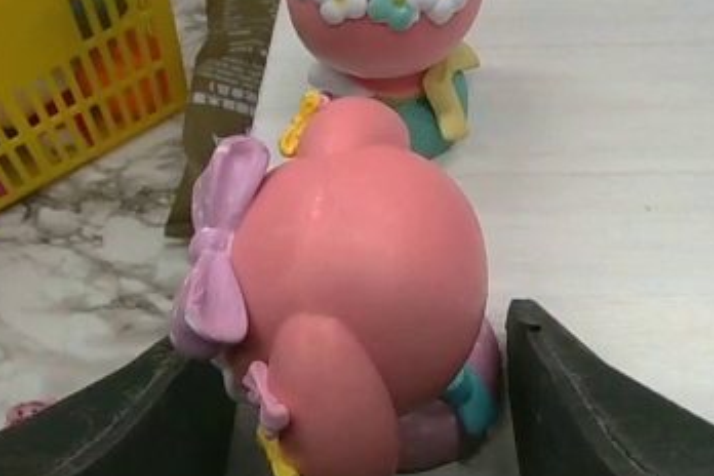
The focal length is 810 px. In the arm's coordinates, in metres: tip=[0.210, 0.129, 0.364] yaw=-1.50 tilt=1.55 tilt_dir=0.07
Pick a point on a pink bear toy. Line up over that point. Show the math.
Pink bear toy: pixel (337, 288)
Spot straight below the gripper: (370, 322)
Error right in the picture ≈ 0.001 m
Error up in the picture ≈ -0.023 m (as if seen from straight overhead; perspective puts the point's pixel above the landing spot)
Picture right, in the arm's axes = (cos(yaw), sin(yaw)) = (cos(-1.50), sin(-1.50)) = (0.071, -0.997)
Picture up, in the arm's axes = (-sin(yaw), cos(yaw)) = (0.997, 0.071)
Move = error right × picture right + error up × picture up = 0.001 × (0.071, -0.997) + (-0.023) × (0.997, 0.071) = (-0.023, -0.003) m
New position = tip + move = (0.210, 0.129) + (-0.023, -0.003) = (0.187, 0.126) m
Distance to move = √((-0.023)² + (-0.003)²) = 0.023 m
Lined up to begin with (within 0.02 m)? 0.023 ≥ 0.02, so no
